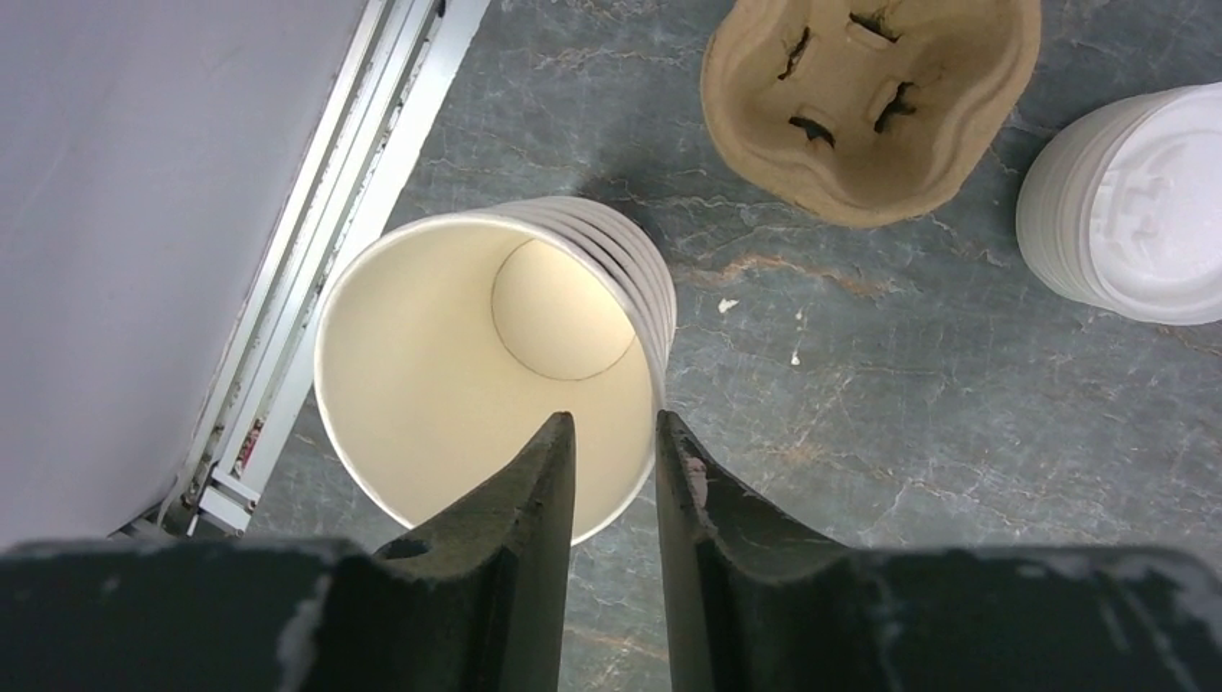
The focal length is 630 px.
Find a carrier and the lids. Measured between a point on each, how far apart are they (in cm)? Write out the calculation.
Carrier: pixel (865, 101), depth: about 26.4 cm
Lids: pixel (1139, 202), depth: about 24.2 cm
Offset across the image: about 11.0 cm
Depth offset = 26.4 - 24.2 = 2.2 cm
Distance = sqrt(offset across the image^2 + depth offset^2) = sqrt(11.0^2 + 2.2^2) = 11.2 cm
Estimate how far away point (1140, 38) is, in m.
0.274
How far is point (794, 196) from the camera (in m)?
0.239
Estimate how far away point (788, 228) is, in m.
0.319
